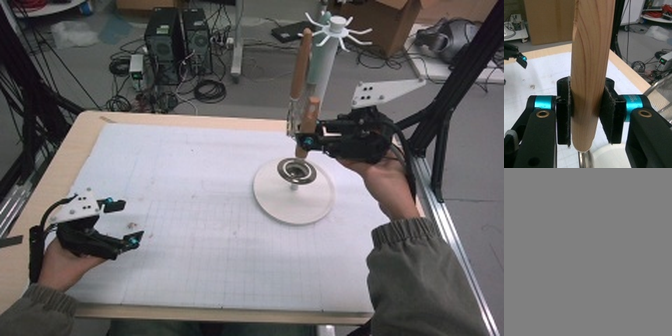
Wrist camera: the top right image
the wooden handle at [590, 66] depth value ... 80 millimetres
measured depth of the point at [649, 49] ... 2122 millimetres
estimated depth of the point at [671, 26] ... 2727 millimetres
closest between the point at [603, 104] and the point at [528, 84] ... The point at [603, 104]
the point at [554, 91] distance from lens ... 503 millimetres
